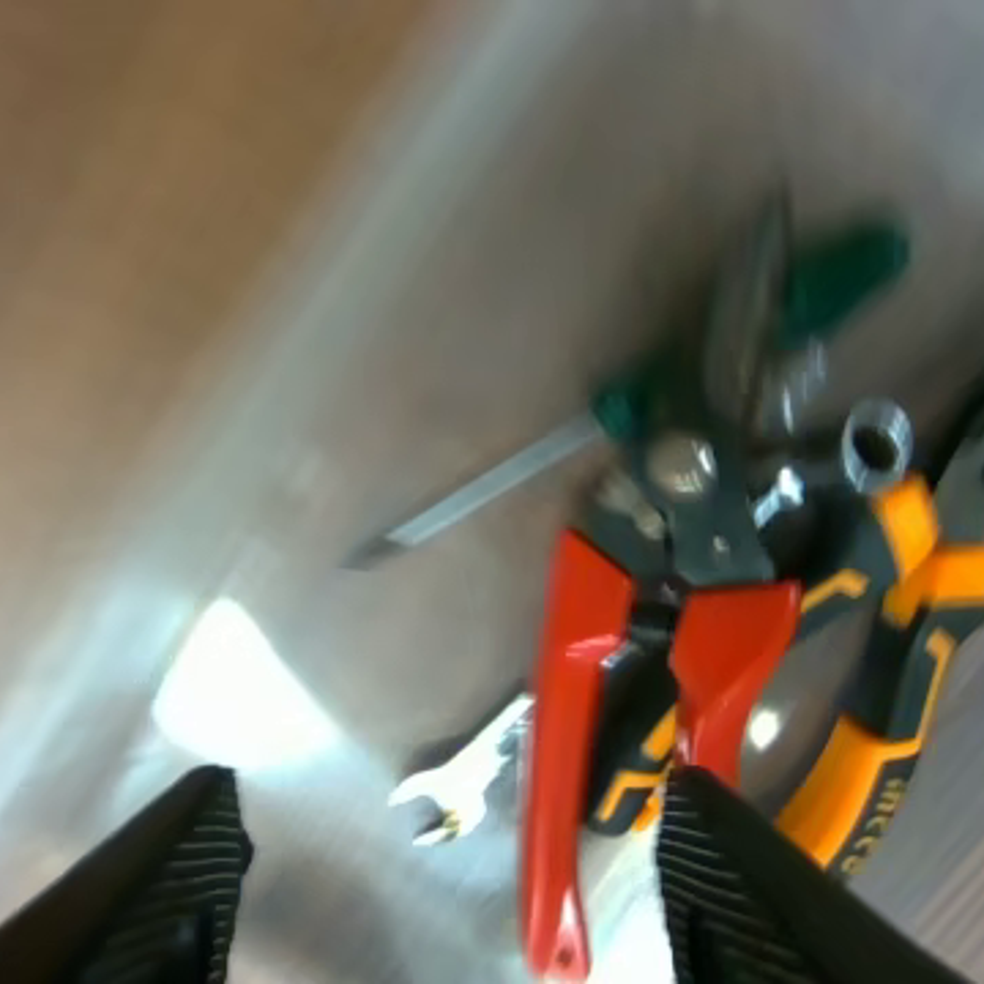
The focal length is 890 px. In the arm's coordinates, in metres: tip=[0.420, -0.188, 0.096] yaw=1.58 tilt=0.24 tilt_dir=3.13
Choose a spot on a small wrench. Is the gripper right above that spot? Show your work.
Small wrench: at (455, 794)
Spot straight below the gripper: (452, 542)
Error right in the picture ≈ 0.000 m
Error up in the picture ≈ -0.064 m
Picture right, in the arm's axes = (cos(yaw), sin(yaw)) = (cos(1.58), sin(1.58)) = (-0.009, 1.000)
Picture up, in the arm's axes = (-sin(yaw), cos(yaw)) = (-1.000, -0.009)
Move = error right · picture right + error up · picture up = 0.000 · (-0.009, 1.000) + (-0.064) · (-1.000, -0.009) = (0.064, 0.001) m
New position = tip + move = (0.420, -0.188) + (0.064, 0.001) = (0.484, -0.187) m
Distance to move = √(0.064² + 0.001²) = 0.064 m
Lined up (within 0.02 m)? 0.064 ≥ 0.02, so no
